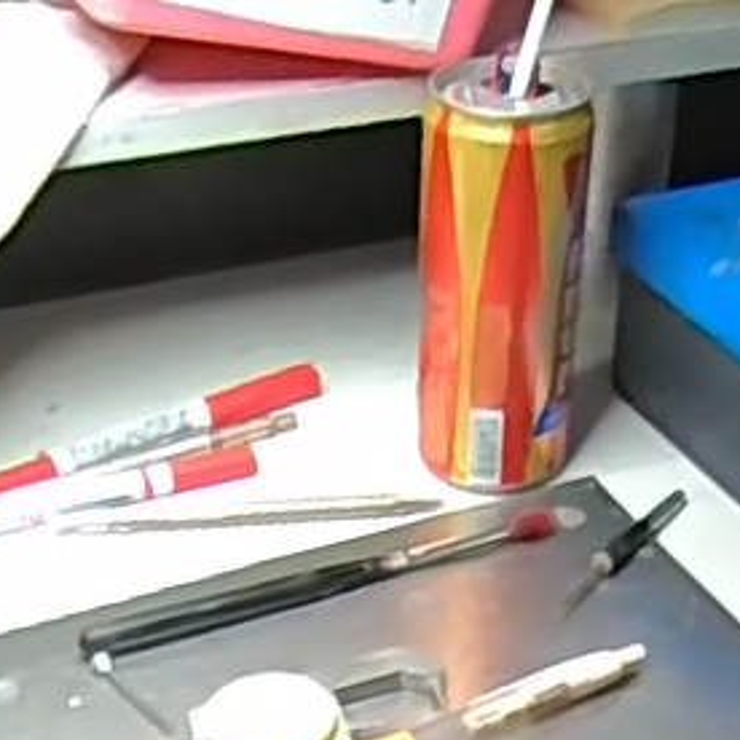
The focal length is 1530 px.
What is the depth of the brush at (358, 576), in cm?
50.5
